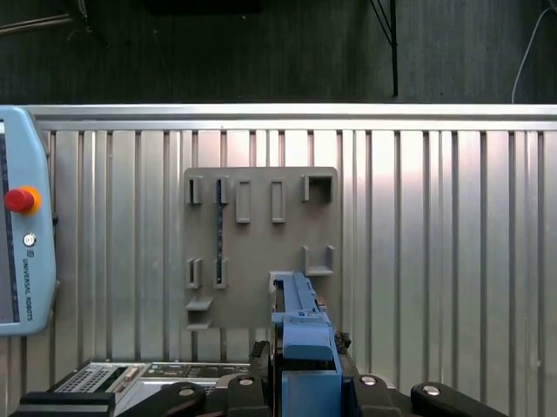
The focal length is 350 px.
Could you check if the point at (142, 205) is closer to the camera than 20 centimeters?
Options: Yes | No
No
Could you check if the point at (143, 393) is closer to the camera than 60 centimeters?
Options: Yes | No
Yes
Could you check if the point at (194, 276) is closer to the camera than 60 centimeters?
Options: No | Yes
Yes
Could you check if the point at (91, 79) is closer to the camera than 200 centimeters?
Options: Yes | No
Yes
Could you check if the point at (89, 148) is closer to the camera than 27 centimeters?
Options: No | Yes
No
